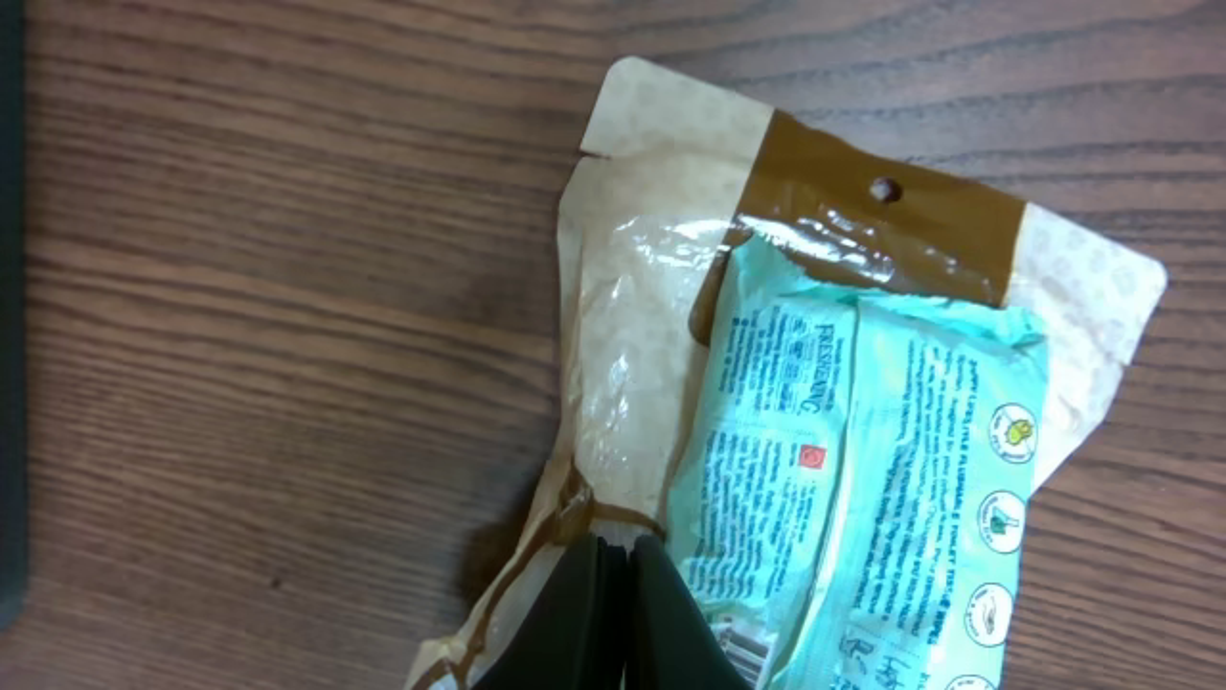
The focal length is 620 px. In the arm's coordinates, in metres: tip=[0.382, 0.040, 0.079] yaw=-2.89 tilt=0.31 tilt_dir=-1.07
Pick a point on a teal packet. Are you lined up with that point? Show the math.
Teal packet: pixel (864, 478)
Where the gripper would land: (628, 456)
Offset right in the image ≈ 0.052 m
Offset up in the image ≈ 0.000 m
Image right, in the arm's axes = (cos(yaw), sin(yaw)) = (cos(-2.89), sin(-2.89)) = (-0.969, -0.249)
Image up, in the arm's axes = (-sin(yaw), cos(yaw)) = (0.249, -0.969)
Move = offset right × image right + offset up × image up = 0.052 × (-0.969, -0.249) + 0.000 × (0.249, -0.969) = (-0.050, -0.013) m
Target = tip + move = (0.382, 0.040) + (-0.050, -0.013) = (0.332, 0.027) m
Length of the move = √((-0.050)² + (-0.013)²) = 0.052 m
Lined up (within 0.02 m)? 0.052 ≥ 0.02, so no
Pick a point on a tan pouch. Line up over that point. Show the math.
Tan pouch: pixel (633, 328)
Where the gripper would land: (628, 456)
Offset right in the image ≈ 0.001 m
Offset up in the image ≈ 0.029 m
Image right, in the arm's axes = (cos(yaw), sin(yaw)) = (cos(-2.89), sin(-2.89)) = (-0.969, -0.249)
Image up, in the arm's axes = (-sin(yaw), cos(yaw)) = (0.249, -0.969)
Move = offset right × image right + offset up × image up = 0.001 × (-0.969, -0.249) + 0.029 × (0.249, -0.969) = (0.006, -0.028) m
Target = tip + move = (0.382, 0.040) + (0.006, -0.028) = (0.388, 0.012) m
Length of the move = √(0.006² + (-0.028)²) = 0.029 m
Lined up to begin with (within 0.02 m)? 0.029 ≥ 0.02, so no
